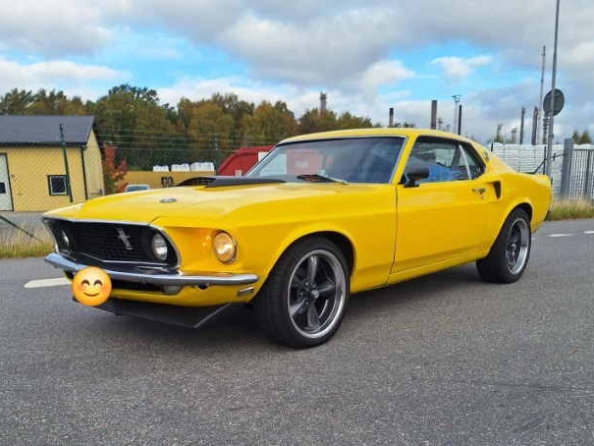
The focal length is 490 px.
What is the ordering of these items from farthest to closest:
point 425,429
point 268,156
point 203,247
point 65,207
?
point 268,156, point 65,207, point 203,247, point 425,429

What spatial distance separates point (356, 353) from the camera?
9.40 ft

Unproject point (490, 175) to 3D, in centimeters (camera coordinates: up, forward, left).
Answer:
(42, 433, -172)

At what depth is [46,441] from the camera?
76.5 inches

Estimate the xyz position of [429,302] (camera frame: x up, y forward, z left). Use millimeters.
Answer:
(-645, 3991, -1082)

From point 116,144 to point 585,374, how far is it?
110ft

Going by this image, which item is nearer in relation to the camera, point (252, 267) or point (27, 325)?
point (252, 267)

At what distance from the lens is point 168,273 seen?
8.34ft

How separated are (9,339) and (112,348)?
75 centimetres

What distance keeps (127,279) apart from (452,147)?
2.94 meters

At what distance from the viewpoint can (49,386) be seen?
96.0 inches

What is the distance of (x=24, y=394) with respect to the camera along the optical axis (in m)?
2.34

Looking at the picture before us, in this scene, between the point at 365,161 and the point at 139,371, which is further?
the point at 365,161

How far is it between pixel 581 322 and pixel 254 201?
98.0 inches

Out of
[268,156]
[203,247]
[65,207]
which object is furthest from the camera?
[268,156]

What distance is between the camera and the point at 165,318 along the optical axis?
265cm

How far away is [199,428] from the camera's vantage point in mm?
2046

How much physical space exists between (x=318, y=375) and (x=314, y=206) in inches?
37.8

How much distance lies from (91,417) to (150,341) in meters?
0.93

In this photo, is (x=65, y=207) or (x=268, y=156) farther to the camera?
(x=268, y=156)

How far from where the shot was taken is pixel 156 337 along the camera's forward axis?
10.3 feet

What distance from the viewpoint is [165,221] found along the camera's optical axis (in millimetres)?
2519

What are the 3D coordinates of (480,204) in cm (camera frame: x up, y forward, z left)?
(15, 408, -153)
